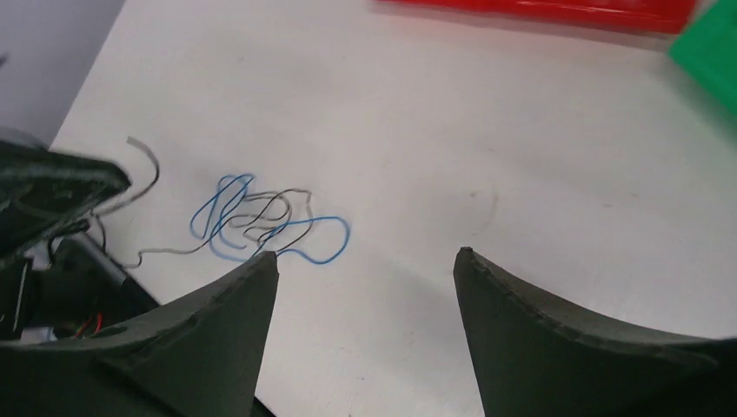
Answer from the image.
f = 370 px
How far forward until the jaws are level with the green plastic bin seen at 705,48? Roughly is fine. 13 cm.
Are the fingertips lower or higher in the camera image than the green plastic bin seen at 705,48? Lower.
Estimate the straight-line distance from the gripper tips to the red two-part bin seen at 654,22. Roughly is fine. 26 cm.
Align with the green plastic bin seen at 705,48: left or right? Right.
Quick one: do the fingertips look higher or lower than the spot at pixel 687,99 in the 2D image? Lower.
